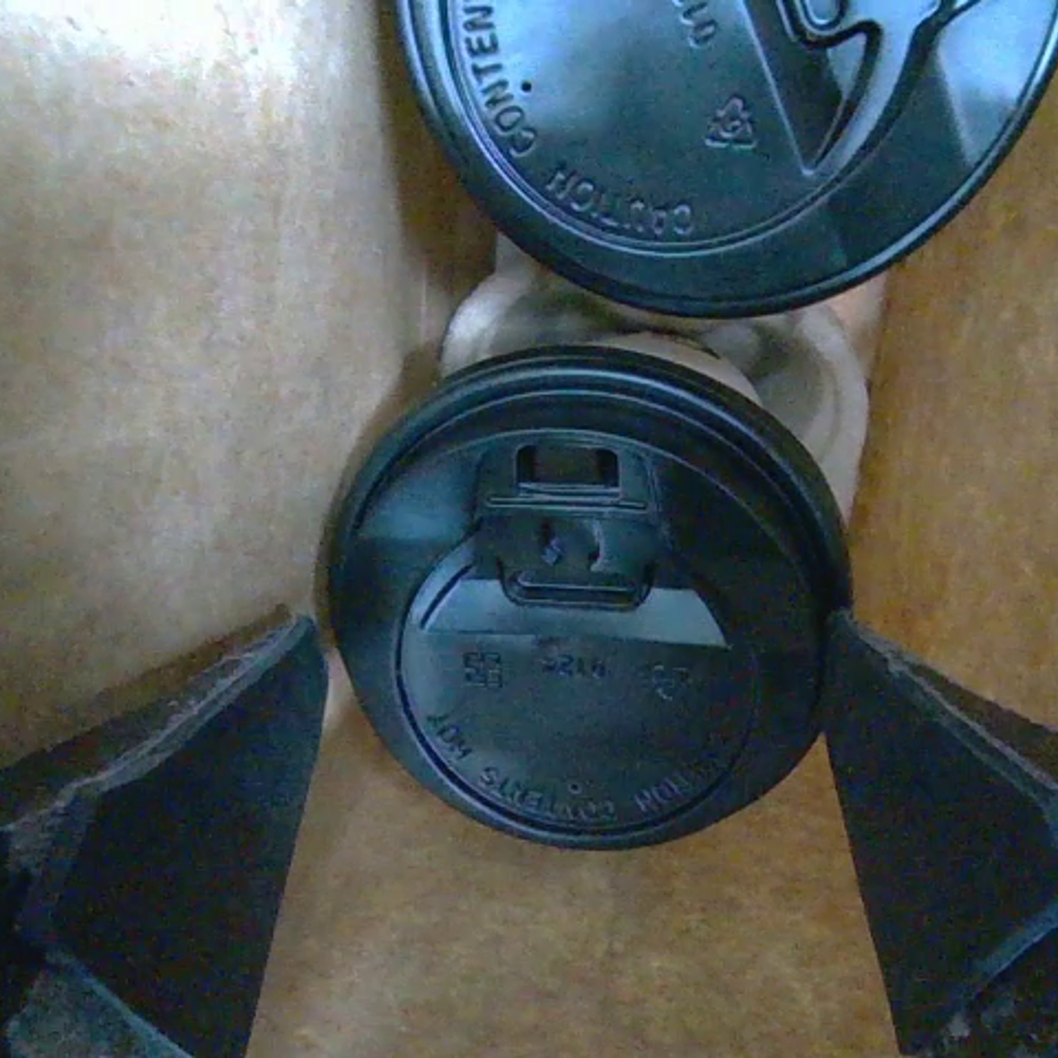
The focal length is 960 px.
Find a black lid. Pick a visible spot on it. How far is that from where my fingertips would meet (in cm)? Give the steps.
Where the fingertips would meet: pixel (569, 639), depth: about 15.0 cm
Black lid: pixel (717, 153), depth: about 11.9 cm
Forward = object depth - fingertip depth = 11.9 - 15.0 = -3.1 cm
Right of the fingertips: about 1.9 cm
Down from the fingertips: about -6.4 cm
Total distance = sqrt(forward^2 + right^2 + down^2) = sqrt((-3.1)^2 + 1.9^2 + (-6.4)^2) = 7.4 cm
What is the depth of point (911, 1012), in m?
0.108
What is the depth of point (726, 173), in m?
0.119
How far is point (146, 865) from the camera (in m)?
0.087
